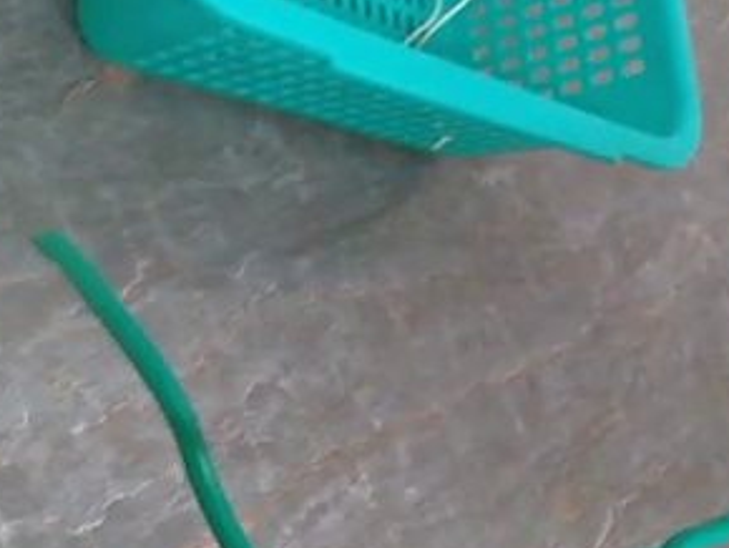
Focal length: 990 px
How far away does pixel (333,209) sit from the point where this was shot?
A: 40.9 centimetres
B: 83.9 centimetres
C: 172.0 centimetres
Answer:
A
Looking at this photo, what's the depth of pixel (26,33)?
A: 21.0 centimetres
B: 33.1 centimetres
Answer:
B
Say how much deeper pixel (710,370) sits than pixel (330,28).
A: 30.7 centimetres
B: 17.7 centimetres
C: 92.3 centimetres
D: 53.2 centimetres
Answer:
A
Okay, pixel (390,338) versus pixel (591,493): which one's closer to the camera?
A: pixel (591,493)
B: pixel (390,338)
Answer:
B
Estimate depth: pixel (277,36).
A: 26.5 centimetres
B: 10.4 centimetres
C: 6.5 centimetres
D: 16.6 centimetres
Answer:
A
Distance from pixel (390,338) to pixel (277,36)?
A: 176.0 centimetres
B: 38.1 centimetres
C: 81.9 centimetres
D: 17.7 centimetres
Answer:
D
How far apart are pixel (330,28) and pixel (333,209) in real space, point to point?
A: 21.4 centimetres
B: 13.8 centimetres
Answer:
B
